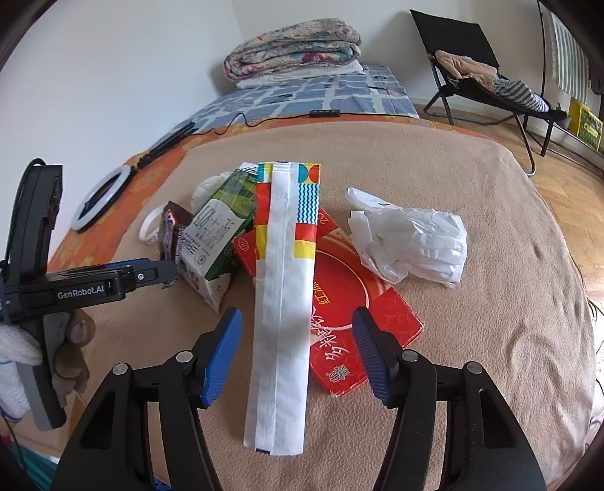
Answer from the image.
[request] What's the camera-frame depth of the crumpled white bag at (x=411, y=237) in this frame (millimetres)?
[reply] Close to 121 millimetres.
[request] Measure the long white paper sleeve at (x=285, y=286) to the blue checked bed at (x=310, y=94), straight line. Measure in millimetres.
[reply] It's about 793 millimetres.
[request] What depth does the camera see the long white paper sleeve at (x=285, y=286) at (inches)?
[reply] 5.2 inches, roughly.
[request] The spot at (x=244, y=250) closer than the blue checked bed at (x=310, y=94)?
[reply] yes
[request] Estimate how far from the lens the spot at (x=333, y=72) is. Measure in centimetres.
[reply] The depth is 90.2 centimetres.
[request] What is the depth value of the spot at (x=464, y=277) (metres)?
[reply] It's roughly 0.166 metres from the lens.
